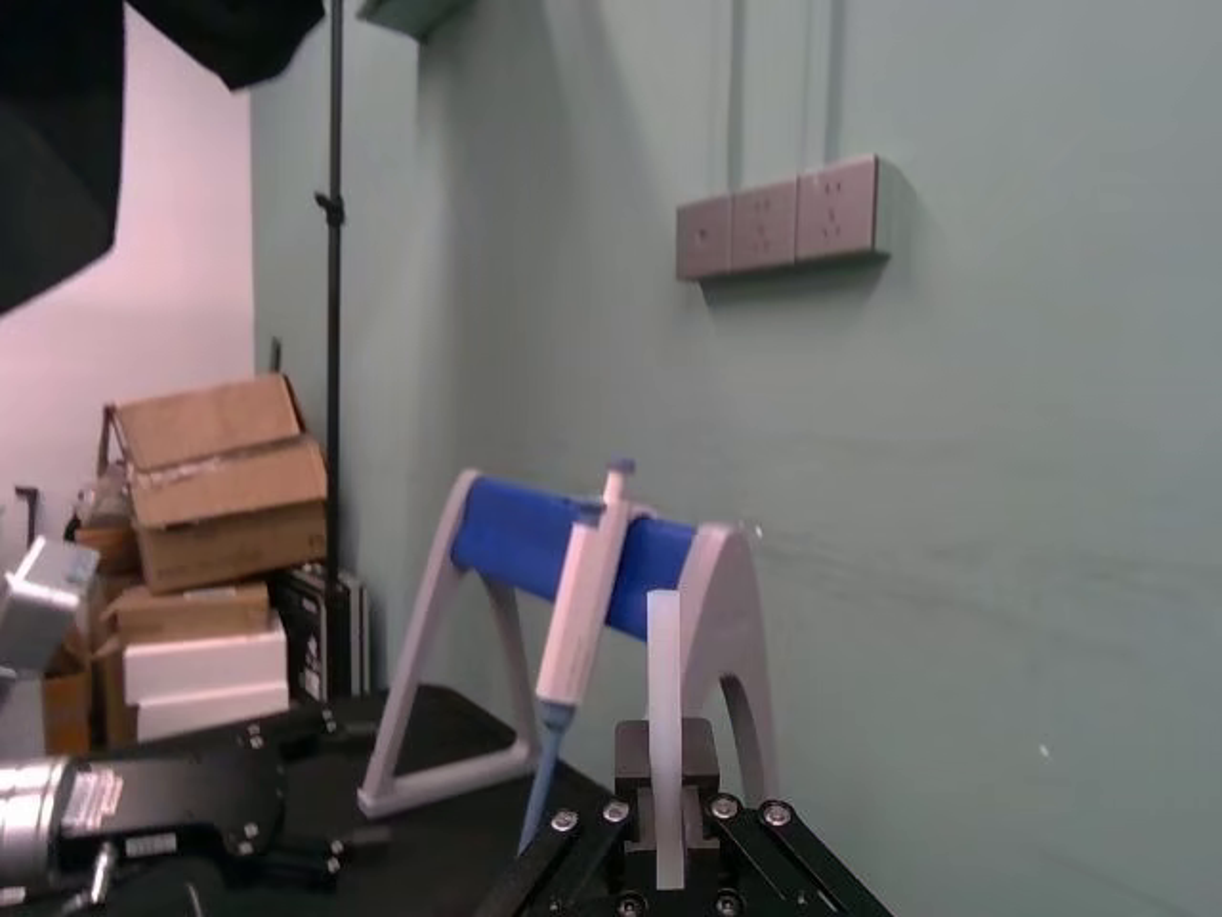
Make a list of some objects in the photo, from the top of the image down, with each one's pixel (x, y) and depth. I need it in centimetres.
wall power socket: [844, 211]; 71.1 cm
wall power socket: [762, 218]; 78.5 cm
cardboard box: [228, 482]; 166.6 cm
blue white pipette stand: [516, 537]; 54.8 cm
white pipette: [587, 579]; 43.5 cm
cardboard box: [140, 616]; 159.5 cm
black box: [327, 650]; 119.4 cm
white box: [167, 669]; 155.9 cm
white box: [170, 715]; 156.4 cm

